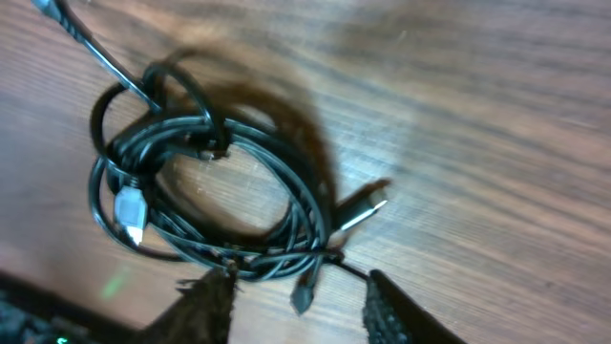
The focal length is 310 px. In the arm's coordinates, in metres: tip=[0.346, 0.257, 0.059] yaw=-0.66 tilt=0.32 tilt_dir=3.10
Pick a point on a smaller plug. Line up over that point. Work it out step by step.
Smaller plug: pixel (130, 204)
Going straight down, the gripper lands at: (340, 166)
Offset right in the picture: about -0.103 m
Offset up in the picture: about -0.023 m
Picture right, in the arm's axes = (cos(yaw), sin(yaw)) = (cos(-0.66), sin(-0.66)) = (0.790, -0.613)
Picture up, in the arm's axes = (-sin(yaw), cos(yaw)) = (0.613, 0.790)
Move = offset right * picture right + offset up * picture up = -0.103 * (0.790, -0.613) + (-0.023) * (0.613, 0.790) = (-0.095, 0.045) m
New position = tip + move = (0.346, 0.257) + (-0.095, 0.045) = (0.251, 0.302) m
Distance to move = sqrt((-0.095)^2 + 0.045^2) = 0.105 m
Lined up already (within 0.02 m)? 0.105 >= 0.02, so no
